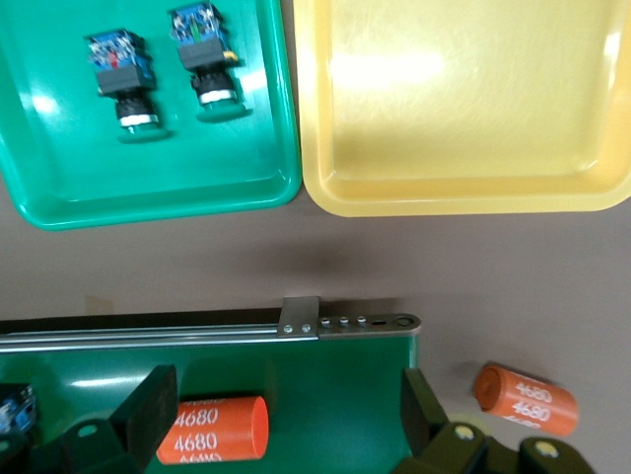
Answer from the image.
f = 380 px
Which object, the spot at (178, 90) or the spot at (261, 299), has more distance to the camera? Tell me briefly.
Looks like the spot at (261, 299).
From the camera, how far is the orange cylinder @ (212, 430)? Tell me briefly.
It's about 0.305 meters away.
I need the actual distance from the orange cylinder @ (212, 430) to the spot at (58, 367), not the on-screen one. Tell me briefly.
It's about 0.146 meters.
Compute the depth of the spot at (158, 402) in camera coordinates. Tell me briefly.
I'd say 0.132 meters.
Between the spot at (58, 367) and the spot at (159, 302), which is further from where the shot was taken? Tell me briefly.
The spot at (159, 302) is the farther one.
